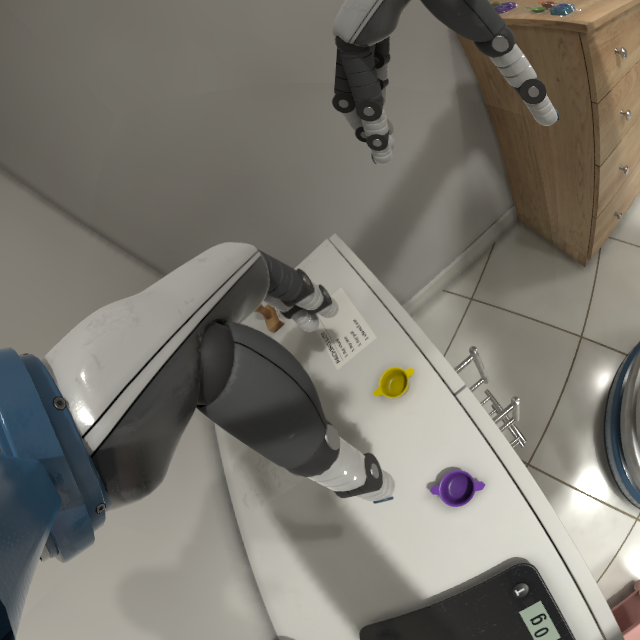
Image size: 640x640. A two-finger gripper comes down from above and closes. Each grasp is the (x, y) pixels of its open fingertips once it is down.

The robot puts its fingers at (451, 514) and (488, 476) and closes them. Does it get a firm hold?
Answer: Yes

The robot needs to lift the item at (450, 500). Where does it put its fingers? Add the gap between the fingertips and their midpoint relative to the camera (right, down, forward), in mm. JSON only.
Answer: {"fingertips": [[451, 462], [467, 513]], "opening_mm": 62, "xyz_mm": [150, 180, 266]}

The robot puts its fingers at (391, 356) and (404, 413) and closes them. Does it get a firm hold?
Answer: No

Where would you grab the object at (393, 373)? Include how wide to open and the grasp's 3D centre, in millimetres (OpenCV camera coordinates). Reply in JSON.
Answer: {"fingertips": [[384, 369], [397, 385]], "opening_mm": 31, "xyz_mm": [92, 74, 380]}

